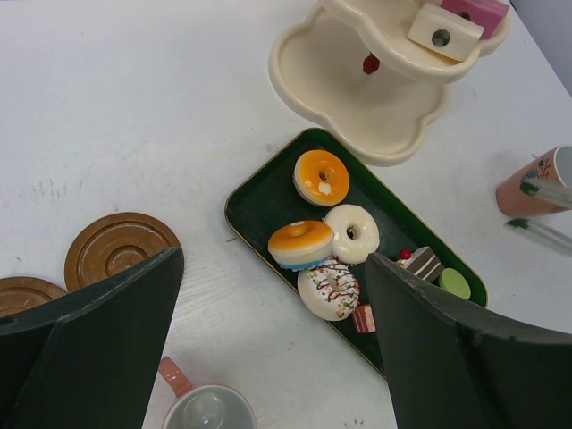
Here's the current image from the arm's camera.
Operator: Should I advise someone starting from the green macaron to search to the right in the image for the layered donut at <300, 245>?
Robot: no
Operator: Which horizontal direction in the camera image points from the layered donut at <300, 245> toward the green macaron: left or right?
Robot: right
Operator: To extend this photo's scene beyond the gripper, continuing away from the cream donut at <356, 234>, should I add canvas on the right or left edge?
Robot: left
